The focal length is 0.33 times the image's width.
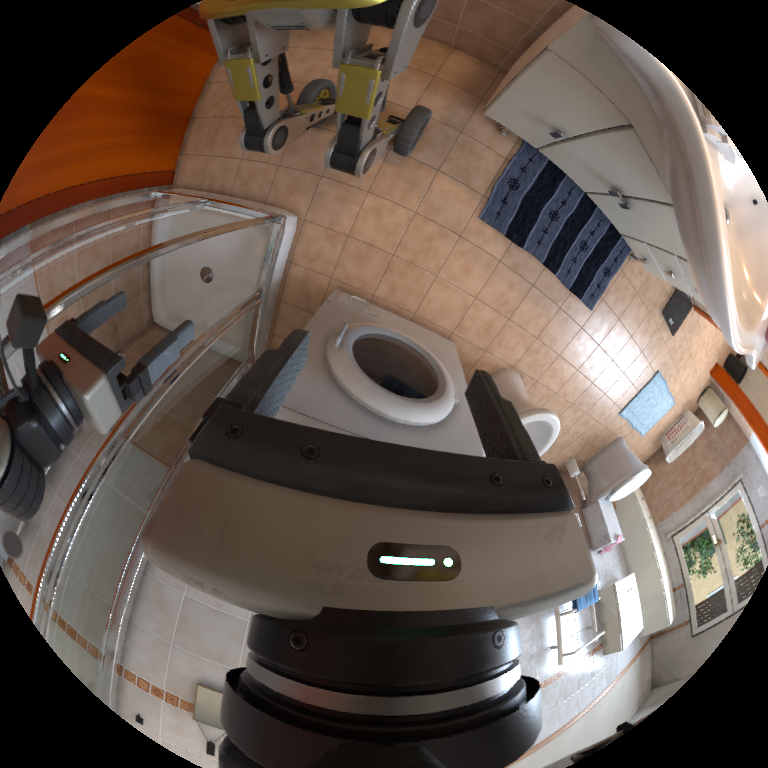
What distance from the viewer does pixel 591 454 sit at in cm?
168.9

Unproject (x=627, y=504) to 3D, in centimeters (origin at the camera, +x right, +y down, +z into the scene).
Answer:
(250.5, 124.0, 156.4)

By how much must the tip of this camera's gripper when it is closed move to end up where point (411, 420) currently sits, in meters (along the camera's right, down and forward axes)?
(0.062, 0.101, 0.466)

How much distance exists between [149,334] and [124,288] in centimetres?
34.4

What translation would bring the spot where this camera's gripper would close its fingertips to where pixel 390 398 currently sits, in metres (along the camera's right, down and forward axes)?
(0.011, 0.047, 0.464)

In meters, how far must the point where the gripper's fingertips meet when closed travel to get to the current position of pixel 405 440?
0.459

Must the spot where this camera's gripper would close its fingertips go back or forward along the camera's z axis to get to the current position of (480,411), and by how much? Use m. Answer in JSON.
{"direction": "back", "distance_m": 0.018}

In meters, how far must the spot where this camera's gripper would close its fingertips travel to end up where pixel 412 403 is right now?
0.492

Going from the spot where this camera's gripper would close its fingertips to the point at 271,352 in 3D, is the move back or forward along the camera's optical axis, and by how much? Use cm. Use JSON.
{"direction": "back", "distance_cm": 3.9}

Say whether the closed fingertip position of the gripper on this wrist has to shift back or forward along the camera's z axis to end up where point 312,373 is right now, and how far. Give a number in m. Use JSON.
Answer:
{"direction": "forward", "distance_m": 0.459}

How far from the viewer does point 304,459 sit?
56 millimetres

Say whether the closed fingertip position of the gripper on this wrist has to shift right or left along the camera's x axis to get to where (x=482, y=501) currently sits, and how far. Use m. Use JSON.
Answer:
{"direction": "right", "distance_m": 0.020}

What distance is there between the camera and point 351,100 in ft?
0.767

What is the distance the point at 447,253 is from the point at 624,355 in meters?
1.288

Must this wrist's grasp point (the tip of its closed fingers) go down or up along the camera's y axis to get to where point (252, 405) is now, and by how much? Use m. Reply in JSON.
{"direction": "down", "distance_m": 0.020}

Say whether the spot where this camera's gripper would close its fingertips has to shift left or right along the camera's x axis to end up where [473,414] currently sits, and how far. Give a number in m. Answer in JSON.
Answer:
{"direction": "right", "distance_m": 0.047}

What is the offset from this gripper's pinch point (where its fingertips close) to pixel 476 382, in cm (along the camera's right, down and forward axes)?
(5.1, 1.1, -0.5)

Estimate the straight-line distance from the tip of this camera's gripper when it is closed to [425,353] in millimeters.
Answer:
734

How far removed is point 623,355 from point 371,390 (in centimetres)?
158.9

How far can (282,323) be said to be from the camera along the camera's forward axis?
117.5 cm
